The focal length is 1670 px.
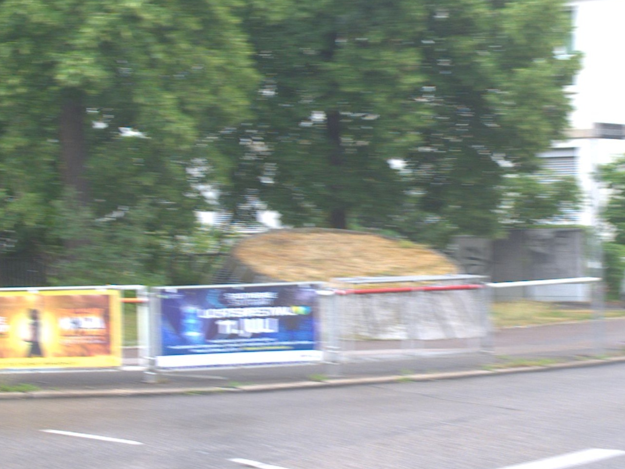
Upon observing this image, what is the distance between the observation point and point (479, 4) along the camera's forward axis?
30126mm

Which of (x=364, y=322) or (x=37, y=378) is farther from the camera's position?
(x=364, y=322)

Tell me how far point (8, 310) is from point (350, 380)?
3.81m

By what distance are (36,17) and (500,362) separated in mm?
7981

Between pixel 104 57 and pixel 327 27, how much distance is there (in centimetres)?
912

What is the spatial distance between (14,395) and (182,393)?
1.79 meters

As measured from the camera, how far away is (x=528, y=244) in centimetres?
3435

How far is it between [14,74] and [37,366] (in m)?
5.84

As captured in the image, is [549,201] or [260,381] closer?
[260,381]

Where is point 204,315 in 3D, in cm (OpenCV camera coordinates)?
(-119, 89, 1842)

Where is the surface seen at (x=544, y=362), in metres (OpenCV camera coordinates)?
(2.73, 1.50, 19.68)

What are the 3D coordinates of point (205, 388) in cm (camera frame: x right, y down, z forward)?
(-115, 164, 1787)

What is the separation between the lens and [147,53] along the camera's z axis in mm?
23387

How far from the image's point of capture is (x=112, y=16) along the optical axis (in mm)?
22011

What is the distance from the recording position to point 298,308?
18.6 meters

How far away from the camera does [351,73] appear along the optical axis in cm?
2970

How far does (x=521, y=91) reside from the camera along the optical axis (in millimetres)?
29880

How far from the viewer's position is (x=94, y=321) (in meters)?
18.3

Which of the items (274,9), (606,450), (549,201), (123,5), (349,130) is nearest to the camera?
(606,450)

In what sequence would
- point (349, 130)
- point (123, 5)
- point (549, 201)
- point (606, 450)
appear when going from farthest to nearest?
point (549, 201) → point (349, 130) → point (123, 5) → point (606, 450)

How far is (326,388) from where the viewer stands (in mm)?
17748

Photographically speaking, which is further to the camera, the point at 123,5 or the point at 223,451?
the point at 123,5

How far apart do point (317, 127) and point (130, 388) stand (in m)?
13.5
